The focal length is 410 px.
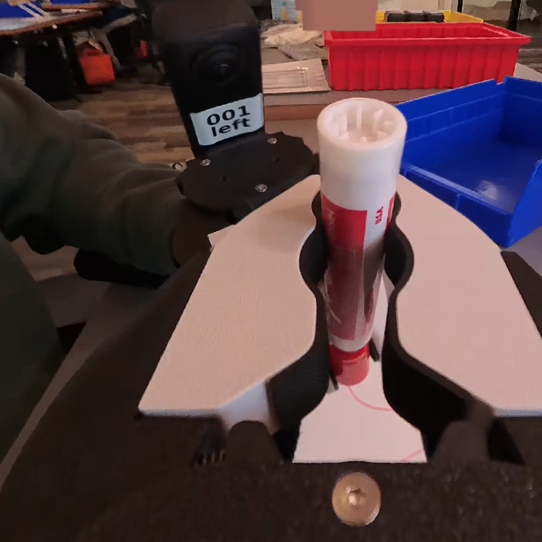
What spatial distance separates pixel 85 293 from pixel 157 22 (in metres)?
0.416

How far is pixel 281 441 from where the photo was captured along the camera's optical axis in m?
0.272

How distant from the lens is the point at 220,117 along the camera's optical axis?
0.727 ft

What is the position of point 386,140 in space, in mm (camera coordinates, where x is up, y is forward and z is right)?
(27, 78, 24)

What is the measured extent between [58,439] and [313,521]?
0.130ft

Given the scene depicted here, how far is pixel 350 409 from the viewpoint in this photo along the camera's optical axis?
0.283 meters

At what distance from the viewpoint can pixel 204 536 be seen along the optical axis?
0.177 feet

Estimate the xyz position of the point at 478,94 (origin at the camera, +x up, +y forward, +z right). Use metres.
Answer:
(0.264, 0.534, 0.309)

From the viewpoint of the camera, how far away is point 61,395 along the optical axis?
0.077 metres

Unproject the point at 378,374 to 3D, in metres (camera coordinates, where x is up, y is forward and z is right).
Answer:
(-0.071, 0.299, 0.081)

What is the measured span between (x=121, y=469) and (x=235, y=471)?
0.056ft

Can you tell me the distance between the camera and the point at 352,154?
8.0 centimetres

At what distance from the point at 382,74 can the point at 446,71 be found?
13.5 cm

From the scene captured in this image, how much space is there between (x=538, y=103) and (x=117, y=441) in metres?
0.677

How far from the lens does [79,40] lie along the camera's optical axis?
4.318 m

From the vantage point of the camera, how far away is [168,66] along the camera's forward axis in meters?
0.184

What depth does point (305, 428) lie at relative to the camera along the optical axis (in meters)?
0.279
